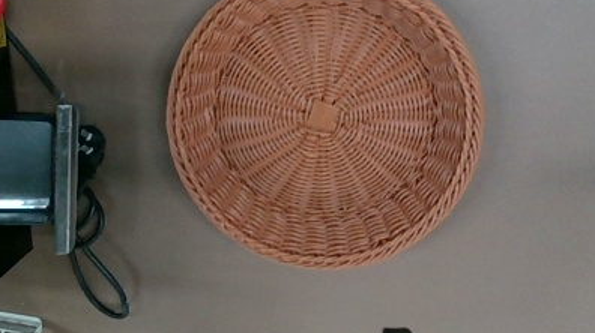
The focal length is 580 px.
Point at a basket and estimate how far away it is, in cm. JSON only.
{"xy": [326, 95], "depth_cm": 57.8}
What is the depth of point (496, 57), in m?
0.560
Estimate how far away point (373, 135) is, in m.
0.586
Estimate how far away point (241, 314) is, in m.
0.670
